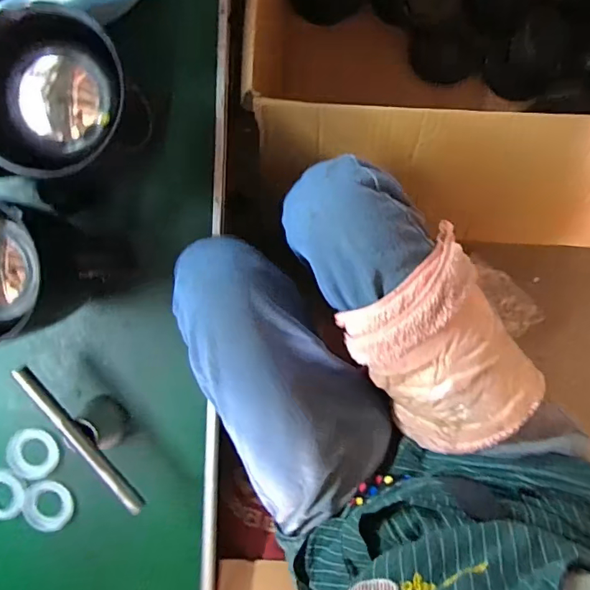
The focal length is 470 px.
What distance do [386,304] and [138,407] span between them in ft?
1.121

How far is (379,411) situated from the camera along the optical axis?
0.524 meters

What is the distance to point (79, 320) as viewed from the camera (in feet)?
1.844

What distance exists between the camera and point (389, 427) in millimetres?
535

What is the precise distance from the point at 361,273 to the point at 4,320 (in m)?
0.316

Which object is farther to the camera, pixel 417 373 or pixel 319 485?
pixel 319 485

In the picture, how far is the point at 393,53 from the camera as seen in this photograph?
837 mm

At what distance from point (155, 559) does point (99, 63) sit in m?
0.593

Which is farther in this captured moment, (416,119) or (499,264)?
(499,264)

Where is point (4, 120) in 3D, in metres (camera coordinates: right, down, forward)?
(-0.235, -0.141, 0.383)

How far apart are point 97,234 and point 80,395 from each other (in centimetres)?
20.5

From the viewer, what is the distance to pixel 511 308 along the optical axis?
1259mm

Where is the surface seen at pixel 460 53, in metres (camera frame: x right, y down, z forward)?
(0.288, -0.418, 0.823)

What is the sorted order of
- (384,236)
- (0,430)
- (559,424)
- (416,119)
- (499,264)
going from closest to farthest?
(384,236)
(559,424)
(416,119)
(0,430)
(499,264)

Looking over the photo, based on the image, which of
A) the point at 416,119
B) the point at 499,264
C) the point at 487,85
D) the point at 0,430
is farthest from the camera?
the point at 499,264

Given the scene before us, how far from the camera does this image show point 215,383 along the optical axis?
451mm

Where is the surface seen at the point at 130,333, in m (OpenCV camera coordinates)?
(-0.196, 0.047, 0.562)

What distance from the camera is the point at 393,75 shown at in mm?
853

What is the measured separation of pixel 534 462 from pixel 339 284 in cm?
25.4

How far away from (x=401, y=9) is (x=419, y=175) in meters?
0.416

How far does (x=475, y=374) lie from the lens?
1.363ft

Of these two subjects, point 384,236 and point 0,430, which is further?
point 0,430

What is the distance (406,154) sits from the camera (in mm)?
546
